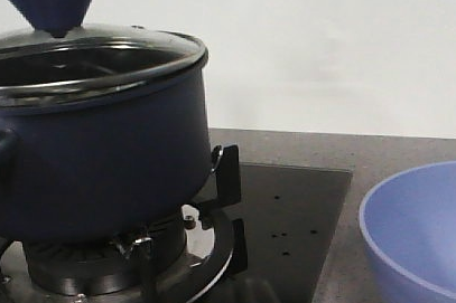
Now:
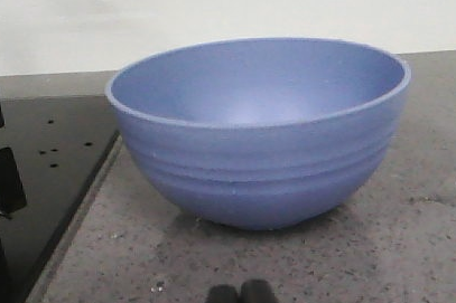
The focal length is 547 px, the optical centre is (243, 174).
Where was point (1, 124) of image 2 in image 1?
[239, 200]
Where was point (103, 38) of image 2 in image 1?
[321, 104]
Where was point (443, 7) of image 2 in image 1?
out of view
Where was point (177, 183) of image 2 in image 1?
out of view
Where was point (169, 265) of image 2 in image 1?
out of view
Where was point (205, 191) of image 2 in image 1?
out of view
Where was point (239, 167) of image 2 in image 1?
out of view
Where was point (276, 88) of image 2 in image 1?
out of view
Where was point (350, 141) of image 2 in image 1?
out of view
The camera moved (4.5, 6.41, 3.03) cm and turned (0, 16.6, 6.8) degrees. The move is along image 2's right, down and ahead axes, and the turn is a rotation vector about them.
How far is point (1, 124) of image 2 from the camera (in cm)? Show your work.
In image 1: (239, 200)
Lens distortion: small
Without the rotation = (239, 200) rotated by (0, -16.6, -6.8) degrees = (79, 211)
Shift in y = 211 - 124 = 87 px
Pixels from centre = 211 - 174 = 37 px
Depth = (focal length · move down - pixels from centre · move ahead) / shift = (547 · 6.41 - 37 · 3.03) / 87 = (3506.27 - 112.11) / 87 = 3394.16 / 87 = 39.0 cm
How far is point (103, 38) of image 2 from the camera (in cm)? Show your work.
In image 1: (321, 104)
Lens distortion: small
Without the rotation = (321, 104) rotated by (0, -16.6, -6.8) degrees = (153, 104)
Shift in y = 104 - 38 = 66 px
Pixels from centre = 104 - 174 = -70 px
Depth = (focal length · move down - pixels from centre · move ahead) / shift = (547 · 6.41 - (-70) · 3.03) / 66 = (3506.27 - (-212.1)) / 66 = 3718.37 / 66 = 56.3 cm
